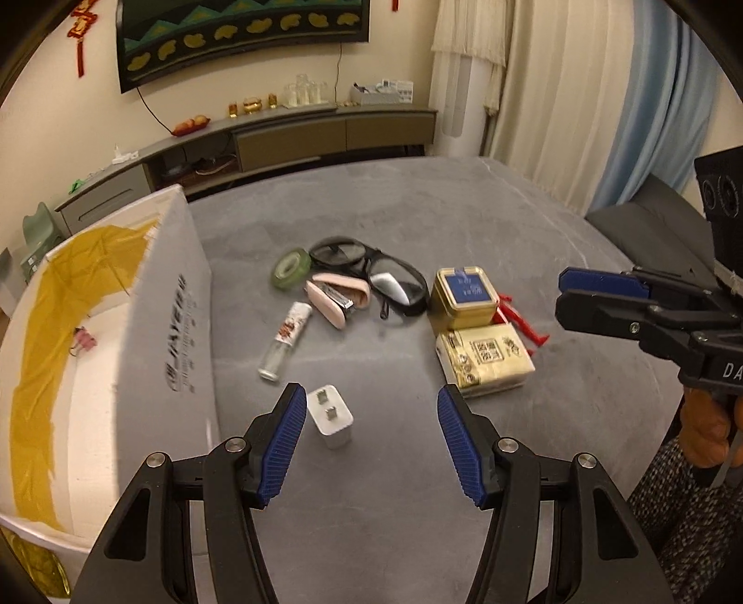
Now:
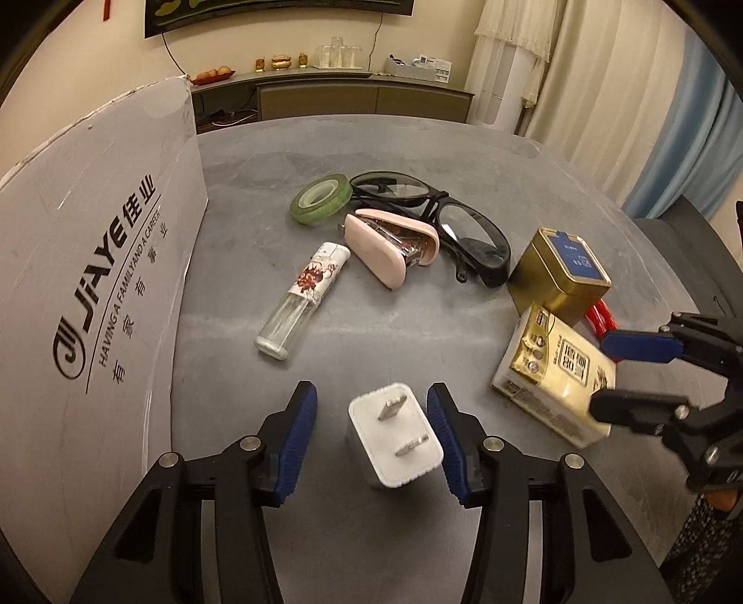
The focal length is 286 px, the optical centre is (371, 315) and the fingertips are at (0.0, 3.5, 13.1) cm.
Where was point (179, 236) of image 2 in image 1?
[202, 306]
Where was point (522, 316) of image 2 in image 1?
[437, 334]
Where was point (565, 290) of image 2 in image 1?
[456, 315]
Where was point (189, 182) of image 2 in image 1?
[200, 268]
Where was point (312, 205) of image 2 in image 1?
[284, 274]
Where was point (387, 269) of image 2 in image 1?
[334, 318]
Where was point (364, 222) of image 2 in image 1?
[317, 286]
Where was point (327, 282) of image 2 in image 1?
[297, 330]
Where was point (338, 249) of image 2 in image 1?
[303, 307]
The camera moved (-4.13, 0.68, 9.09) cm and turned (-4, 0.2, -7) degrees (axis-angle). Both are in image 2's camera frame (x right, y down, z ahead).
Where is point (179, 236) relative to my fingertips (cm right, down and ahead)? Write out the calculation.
Match in image 1: (202, 306)
Lens distortion: too large to triangulate
Depth by eye ~ 13.8 cm
Right of the camera ~ -11.5 cm
Down from the camera ~ -4.7 cm
From the fingertips = (right, down, depth) - fingertips = (-11.5, -4.7, 13.8) - (0.0, 3.5, 13.1) = (-11.5, -8.2, 0.7) cm
Between the fingers? no
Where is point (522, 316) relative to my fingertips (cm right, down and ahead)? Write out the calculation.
Match in image 1: (437, 334)
Lens distortion: too large to triangulate
Depth by eye ~ 15.6 cm
Right of the camera ~ 9.1 cm
Down from the camera ~ 0.1 cm
From the fingertips = (right, down, depth) - fingertips = (9.1, 0.1, 15.6) - (0.0, 3.5, 13.1) = (9.1, -3.4, 2.5) cm
Between the fingers? no
